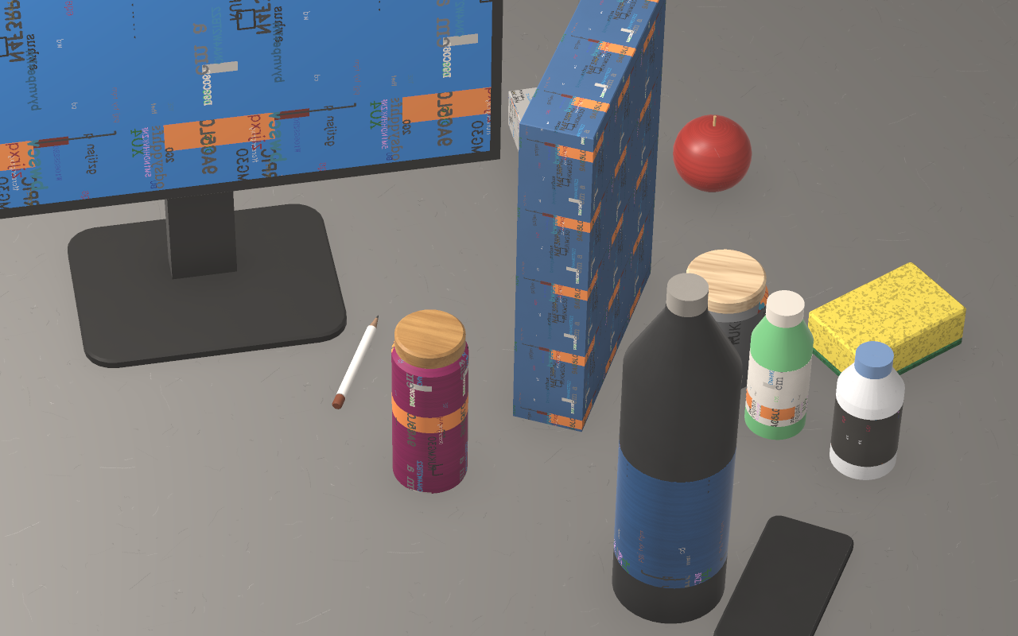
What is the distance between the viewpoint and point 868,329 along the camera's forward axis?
2.964m

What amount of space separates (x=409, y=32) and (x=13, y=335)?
0.425m

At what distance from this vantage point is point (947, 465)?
290.7cm

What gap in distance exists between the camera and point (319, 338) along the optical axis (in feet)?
9.826

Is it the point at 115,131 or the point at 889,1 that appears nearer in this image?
the point at 115,131

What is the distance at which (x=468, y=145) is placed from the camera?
299.2 centimetres

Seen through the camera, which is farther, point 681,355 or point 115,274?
point 115,274

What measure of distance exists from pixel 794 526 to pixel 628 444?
0.747 feet

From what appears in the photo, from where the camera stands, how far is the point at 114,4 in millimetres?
2820

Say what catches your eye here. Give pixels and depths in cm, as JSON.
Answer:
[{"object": "monitor", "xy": [219, 133], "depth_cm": 293.0}]

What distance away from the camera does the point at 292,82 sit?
290.9 cm

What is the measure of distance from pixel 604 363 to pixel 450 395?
0.656 ft

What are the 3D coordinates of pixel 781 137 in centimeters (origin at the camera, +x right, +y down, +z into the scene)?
(24.2, -16.0, 320.4)

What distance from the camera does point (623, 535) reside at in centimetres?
274.3

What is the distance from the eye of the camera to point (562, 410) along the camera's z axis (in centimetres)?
291.8

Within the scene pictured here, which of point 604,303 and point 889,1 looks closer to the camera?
point 604,303

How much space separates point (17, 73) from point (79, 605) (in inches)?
16.66

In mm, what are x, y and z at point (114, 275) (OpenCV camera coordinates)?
(-332, -36, 3043)
